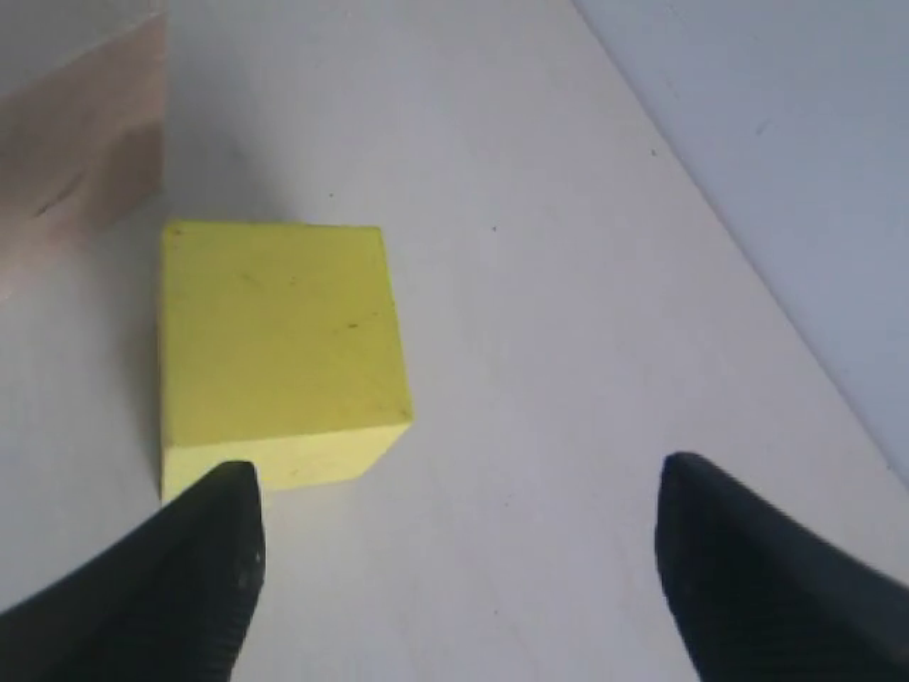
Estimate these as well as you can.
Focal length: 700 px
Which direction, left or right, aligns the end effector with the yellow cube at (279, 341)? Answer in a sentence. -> The yellow cube at (279, 341) is positioned to the gripper's left.
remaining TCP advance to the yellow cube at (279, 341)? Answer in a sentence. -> Moving straight along its axis, the tool tip reaches the level of the yellow cube at (279, 341) after 6.1 centimeters.
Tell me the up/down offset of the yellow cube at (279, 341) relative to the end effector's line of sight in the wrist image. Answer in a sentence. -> On the wrist cam picture, the yellow cube at (279, 341) is away from where the fingers aim, vertically, by 0.6 centimeters up.
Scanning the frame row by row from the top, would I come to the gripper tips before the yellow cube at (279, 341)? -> No.
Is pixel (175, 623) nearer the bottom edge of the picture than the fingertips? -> Yes.
